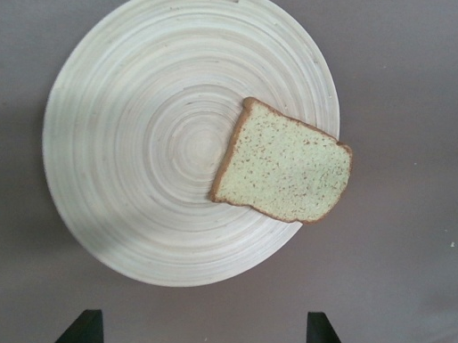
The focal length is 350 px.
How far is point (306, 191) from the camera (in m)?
0.382
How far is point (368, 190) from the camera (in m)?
0.493
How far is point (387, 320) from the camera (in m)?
0.633
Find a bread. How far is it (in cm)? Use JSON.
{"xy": [283, 168], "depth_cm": 37.0}
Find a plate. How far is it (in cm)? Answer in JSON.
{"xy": [149, 91], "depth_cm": 31.5}
